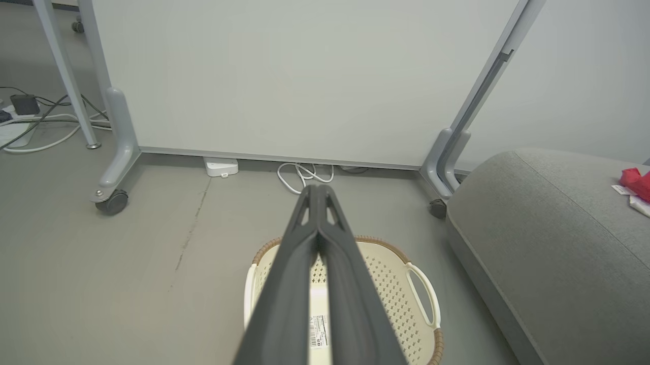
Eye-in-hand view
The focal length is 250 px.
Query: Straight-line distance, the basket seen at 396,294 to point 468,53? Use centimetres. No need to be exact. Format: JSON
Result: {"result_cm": 64}
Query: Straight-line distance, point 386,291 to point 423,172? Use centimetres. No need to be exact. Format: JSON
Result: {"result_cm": 53}
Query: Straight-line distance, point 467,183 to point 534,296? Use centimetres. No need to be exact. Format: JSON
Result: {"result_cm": 28}
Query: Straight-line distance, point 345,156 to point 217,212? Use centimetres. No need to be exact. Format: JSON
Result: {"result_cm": 42}
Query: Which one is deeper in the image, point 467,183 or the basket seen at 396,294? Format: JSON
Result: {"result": "point 467,183"}
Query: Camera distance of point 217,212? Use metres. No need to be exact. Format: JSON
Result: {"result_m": 0.66}
